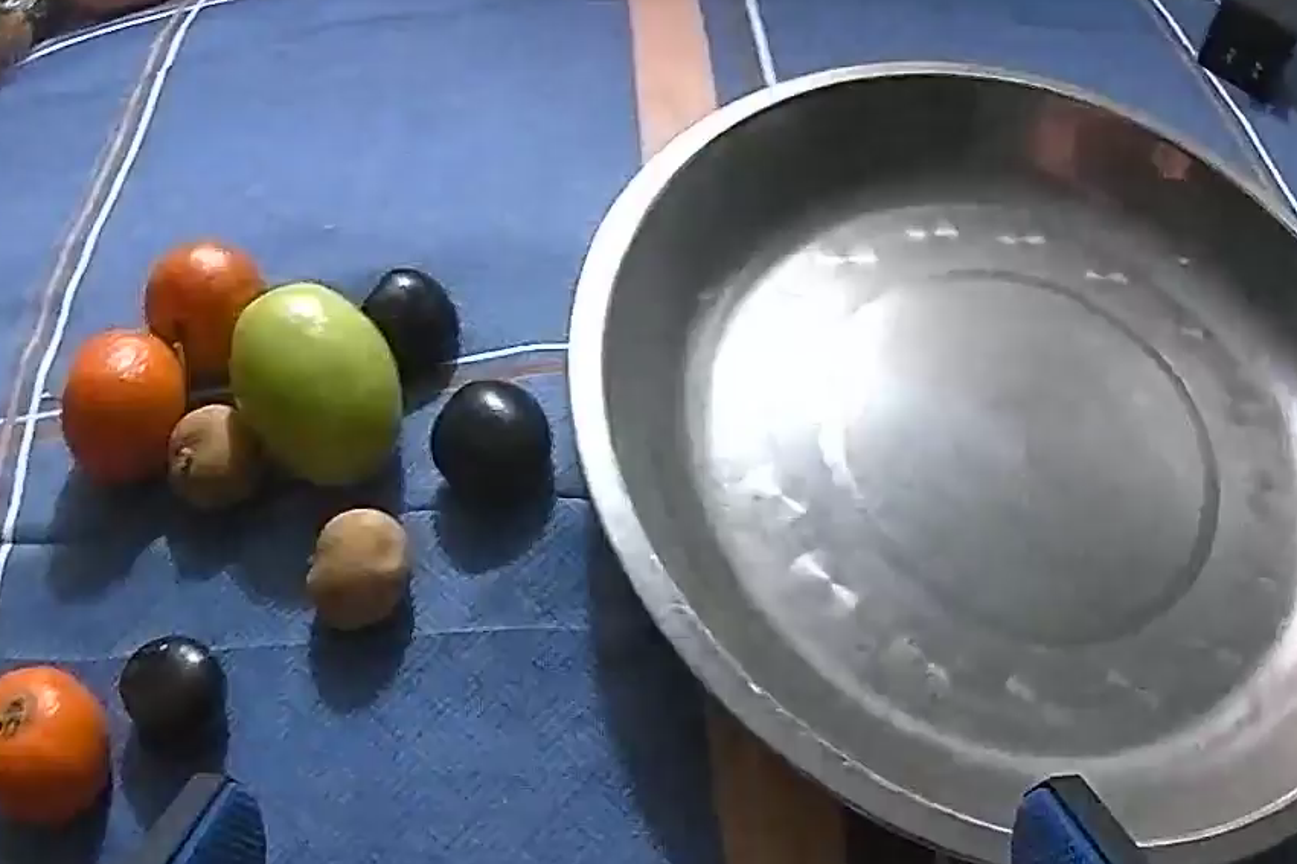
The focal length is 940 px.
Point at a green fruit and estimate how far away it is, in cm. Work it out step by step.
Location: (310, 364)
Edges: (256, 432), (379, 332)
Span in pixels = sqrt((379 - 256)**2 + (432 - 332)**2) = 159 px
True span ~ 3.8 cm
Depth = focal length * true span / span in pixels = 940 * 3.8 / 159 = 22.5 cm
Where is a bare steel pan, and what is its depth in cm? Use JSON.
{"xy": [986, 441], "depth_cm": 23.1}
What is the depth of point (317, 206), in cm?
27.6
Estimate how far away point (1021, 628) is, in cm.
20.7
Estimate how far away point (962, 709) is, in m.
0.20
